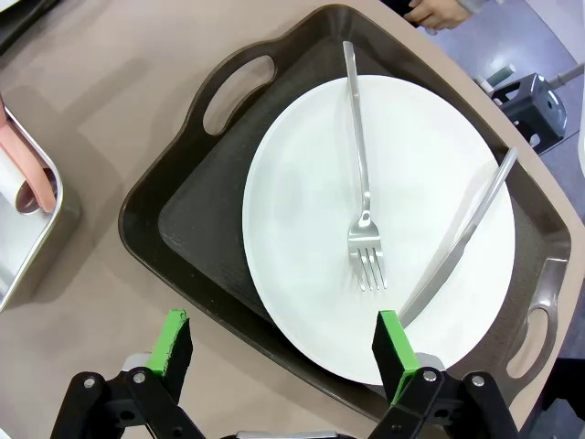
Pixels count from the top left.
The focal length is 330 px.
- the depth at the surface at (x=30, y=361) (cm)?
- 19.7 cm
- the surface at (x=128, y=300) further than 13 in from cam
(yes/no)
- no
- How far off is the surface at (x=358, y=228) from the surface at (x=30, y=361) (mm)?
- 295 mm
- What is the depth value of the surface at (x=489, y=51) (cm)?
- 125.3 cm
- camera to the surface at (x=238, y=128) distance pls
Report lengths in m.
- 0.252 m
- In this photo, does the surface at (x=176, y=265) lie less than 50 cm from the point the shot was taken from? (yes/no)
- yes
